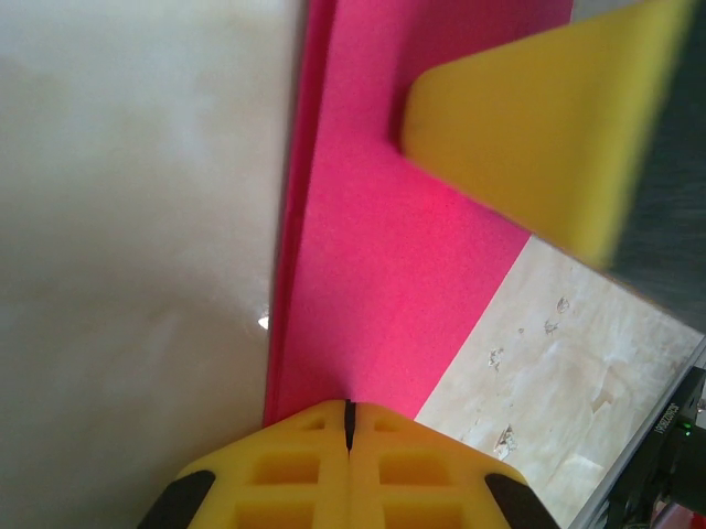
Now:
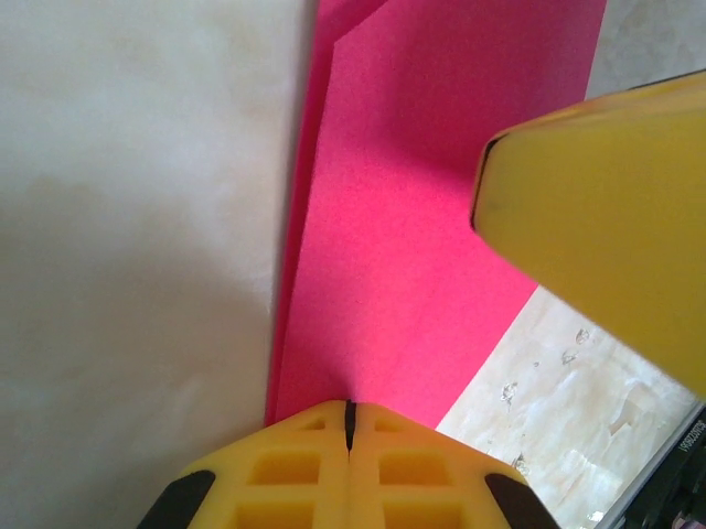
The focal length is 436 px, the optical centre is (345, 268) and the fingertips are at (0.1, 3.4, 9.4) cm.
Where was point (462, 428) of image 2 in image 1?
[452, 392]
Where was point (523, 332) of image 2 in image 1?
[508, 297]
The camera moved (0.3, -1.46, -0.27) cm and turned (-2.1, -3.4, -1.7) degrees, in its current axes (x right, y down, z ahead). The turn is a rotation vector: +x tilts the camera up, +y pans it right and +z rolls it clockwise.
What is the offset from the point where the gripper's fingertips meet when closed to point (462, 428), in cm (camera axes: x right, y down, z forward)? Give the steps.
Same point in image 1: (452, 392)
Lens distortion: small
Without the rotation = (452, 392) rotated by (2.1, 3.4, 1.7) degrees = (475, 380)
Parallax in y = 380 - 428 = -48 px
Pixels from centre = 380 - 268 = 112 px
Depth = (focal length × move down - pixels from centre × move ahead) / parallax = (436 × (-1.46) - 112 × (-0.27)) / (-48) = (-636.56 - (-30.24)) / (-48) = -606.32 / (-48) = 12.6 cm
Right of the camera = (x - centre x) × depth / focal length = (462 - 345) × 12.6 / 436 = 3.4 cm
Down from the camera = (y - centre y) × depth / focal length = (428 - 268) × 12.6 / 436 = 4.6 cm
Offset = (right, down, depth) - fingertips = (3.4, 4.6, 12.6) - (0.1, 3.4, 9.4) = (3.3, 1.2, 3.2) cm
Between the fingers? no
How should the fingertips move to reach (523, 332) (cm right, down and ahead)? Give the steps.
Same point in image 1: (508, 297)
Lens distortion: small
Without the rotation = (508, 297) rotated by (2.1, 3.4, 1.7) degrees = (537, 287)
Parallax in y = 287 - 332 = -45 px
Pixels from centre = 287 - 268 = 19 px
Depth = (focal length × move down - pixels from centre × move ahead) / parallax = (436 × (-1.46) - 19 × (-0.27)) / (-45) = (-636.56 - (-5.13)) / (-45) = -631.43 / (-45) = 14.0 cm
Right of the camera = (x - centre x) × depth / focal length = (523 - 345) × 14.0 / 436 = 5.7 cm
Down from the camera = (y - centre y) × depth / focal length = (332 - 268) × 14.0 / 436 = 2.1 cm
Offset = (right, down, depth) - fingertips = (5.7, 2.1, 14.0) - (0.1, 3.4, 9.4) = (5.6, -1.3, 4.6) cm
Between the fingers? no
